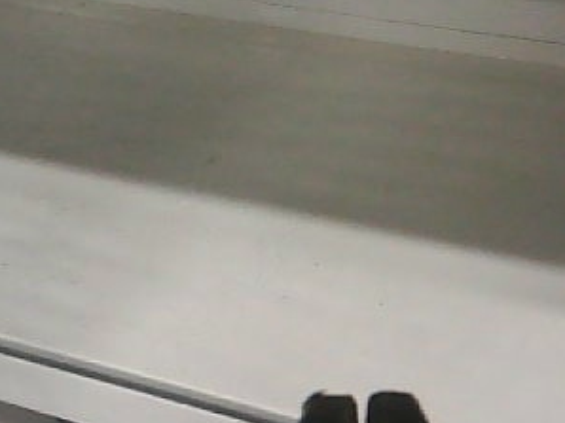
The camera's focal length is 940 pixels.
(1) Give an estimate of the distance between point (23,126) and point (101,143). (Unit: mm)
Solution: around 65mm
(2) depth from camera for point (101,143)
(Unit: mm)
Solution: around 637mm
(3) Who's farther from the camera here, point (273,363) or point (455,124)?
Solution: point (455,124)
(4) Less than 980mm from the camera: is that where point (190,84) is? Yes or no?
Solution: yes
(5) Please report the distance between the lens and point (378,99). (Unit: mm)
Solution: around 642mm
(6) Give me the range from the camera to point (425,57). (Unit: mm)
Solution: around 678mm
